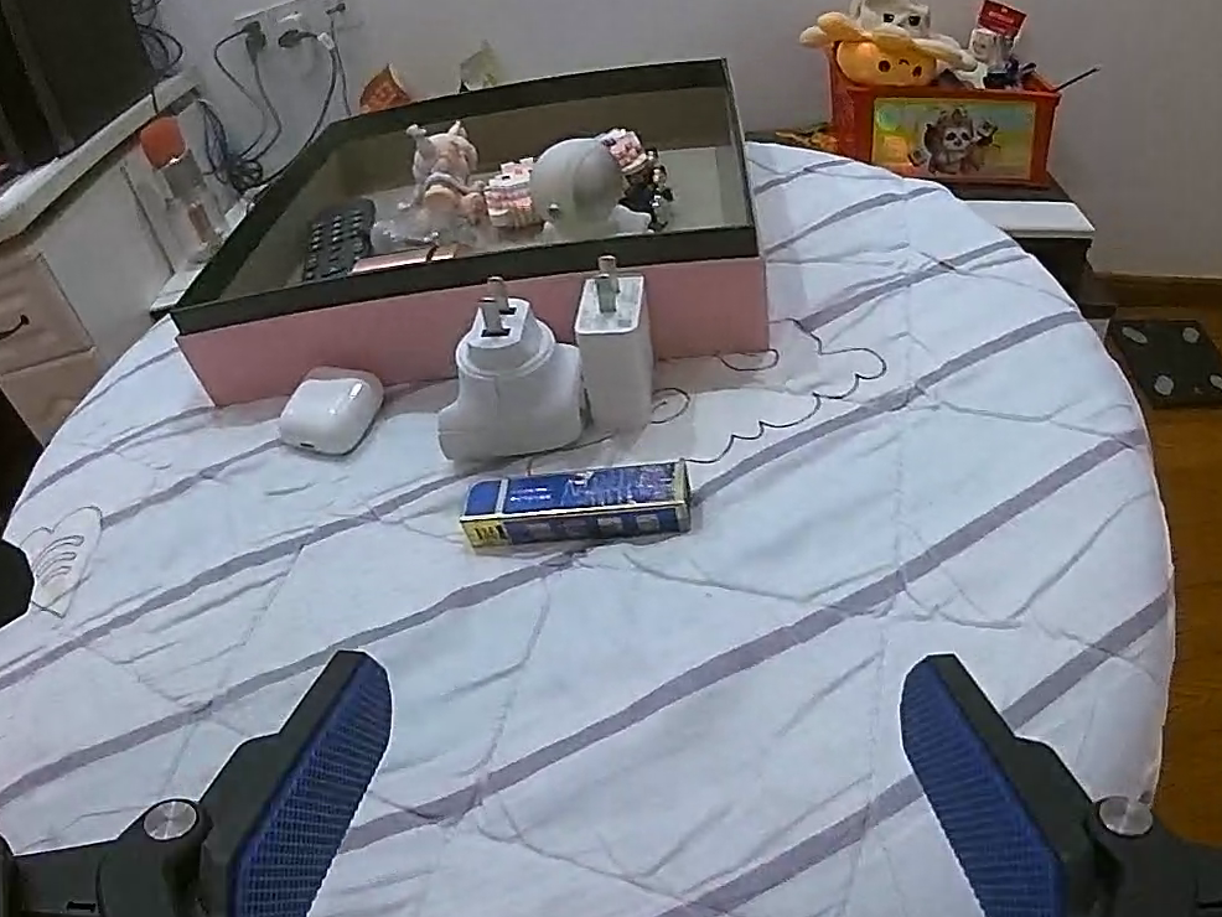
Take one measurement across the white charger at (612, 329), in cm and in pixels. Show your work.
Real size ~ 6.9 cm
Endpoints: (604, 257), (624, 434)
Size in the image = sqrt((624 - 604)**2 + (434 - 257)**2) = 178 px
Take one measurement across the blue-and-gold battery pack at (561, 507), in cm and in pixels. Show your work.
Real size ~ 8.1 cm
Endpoints: (460, 516), (691, 496)
Size in the image = sqrt((691 - 460)**2 + (516 - 496)**2) = 232 px
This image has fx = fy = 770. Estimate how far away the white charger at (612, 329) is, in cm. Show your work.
Depth = focal length * real size / size in the image = 770 * 6.9 / 178 = 29.8 cm
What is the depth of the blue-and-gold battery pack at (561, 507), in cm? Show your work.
Depth = focal length * real size / size in the image = 770 * 8.1 / 232 = 26.9 cm
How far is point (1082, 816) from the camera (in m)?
0.071
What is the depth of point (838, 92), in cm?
105.6
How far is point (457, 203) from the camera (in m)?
0.418
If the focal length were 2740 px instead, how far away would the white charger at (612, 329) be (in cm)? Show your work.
Depth = focal length * real size / size in the image = 2740 * 6.9 / 178 = 106.2 cm
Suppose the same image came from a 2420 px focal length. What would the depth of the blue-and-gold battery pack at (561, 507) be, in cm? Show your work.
Depth = focal length * real size / size in the image = 2420 * 8.1 / 232 = 84.5 cm
